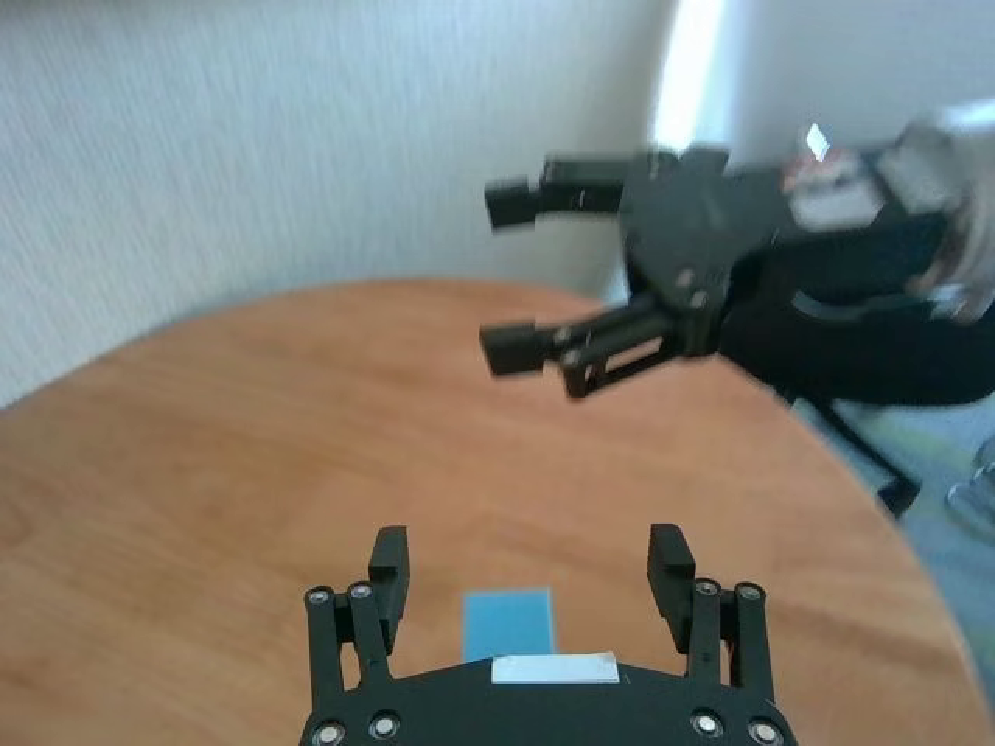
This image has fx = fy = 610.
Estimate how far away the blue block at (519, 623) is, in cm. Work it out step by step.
Real span ≈ 2.9 cm
Edges: (463, 627), (552, 622)
Span in the image = sqrt((552 - 463)^2 + (627 - 622)^2) = 89 px
Distance from the camera = focal length * real span / span in the image = 610 * 2.9 / 89 = 19.9 cm
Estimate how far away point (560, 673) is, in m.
0.113
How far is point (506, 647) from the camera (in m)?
0.195
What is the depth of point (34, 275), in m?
0.414
